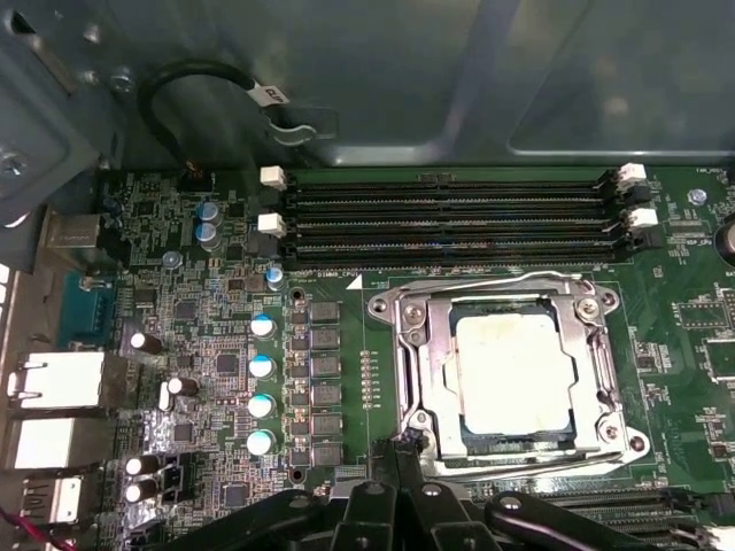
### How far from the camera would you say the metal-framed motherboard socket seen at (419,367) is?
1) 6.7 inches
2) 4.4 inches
1

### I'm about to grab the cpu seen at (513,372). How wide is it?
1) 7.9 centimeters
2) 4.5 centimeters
2

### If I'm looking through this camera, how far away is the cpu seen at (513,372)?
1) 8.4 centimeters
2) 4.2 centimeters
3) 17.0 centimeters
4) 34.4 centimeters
3

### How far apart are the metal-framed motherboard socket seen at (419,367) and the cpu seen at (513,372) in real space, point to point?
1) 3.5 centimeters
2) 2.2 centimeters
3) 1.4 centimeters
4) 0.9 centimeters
1

